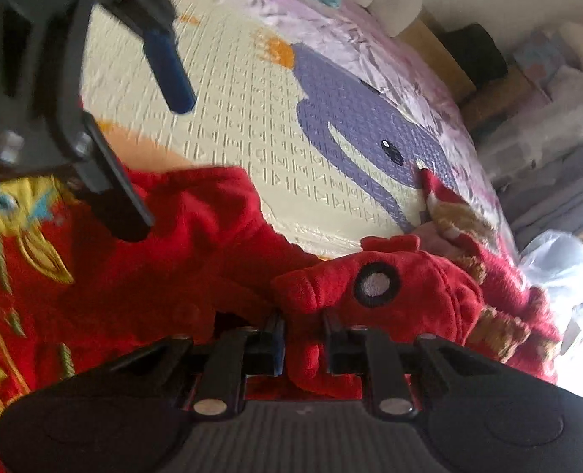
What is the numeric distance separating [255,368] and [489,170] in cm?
158.2

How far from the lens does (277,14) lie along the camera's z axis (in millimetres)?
519

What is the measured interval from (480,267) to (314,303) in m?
0.31

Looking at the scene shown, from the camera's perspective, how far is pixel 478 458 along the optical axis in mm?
37

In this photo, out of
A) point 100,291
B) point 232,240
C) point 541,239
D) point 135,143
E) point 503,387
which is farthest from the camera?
point 541,239

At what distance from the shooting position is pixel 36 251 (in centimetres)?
12.8

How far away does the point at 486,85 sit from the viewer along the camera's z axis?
4.351ft

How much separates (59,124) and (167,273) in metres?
0.11

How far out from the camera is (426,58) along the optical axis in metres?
1.22

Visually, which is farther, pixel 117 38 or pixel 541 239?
pixel 541 239

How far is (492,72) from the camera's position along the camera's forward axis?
1.26m

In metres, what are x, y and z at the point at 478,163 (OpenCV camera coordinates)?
(0.772, -0.307, 1.127)

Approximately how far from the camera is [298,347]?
4.91 inches

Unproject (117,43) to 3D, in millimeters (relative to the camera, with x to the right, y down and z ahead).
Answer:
(-180, -196, 242)

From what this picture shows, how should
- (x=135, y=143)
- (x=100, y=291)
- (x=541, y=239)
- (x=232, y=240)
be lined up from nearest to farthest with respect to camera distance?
(x=100, y=291), (x=232, y=240), (x=135, y=143), (x=541, y=239)

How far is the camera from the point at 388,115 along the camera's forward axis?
1.844ft

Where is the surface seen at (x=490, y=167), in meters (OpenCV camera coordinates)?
(0.952, -0.338, 1.283)

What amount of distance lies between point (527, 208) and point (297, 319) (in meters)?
1.55

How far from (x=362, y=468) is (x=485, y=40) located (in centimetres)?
174.6

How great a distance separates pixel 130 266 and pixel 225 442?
13.7 centimetres

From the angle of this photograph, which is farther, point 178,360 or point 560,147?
point 560,147

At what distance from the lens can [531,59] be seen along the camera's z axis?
1126mm

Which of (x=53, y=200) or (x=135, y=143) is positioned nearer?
(x=53, y=200)
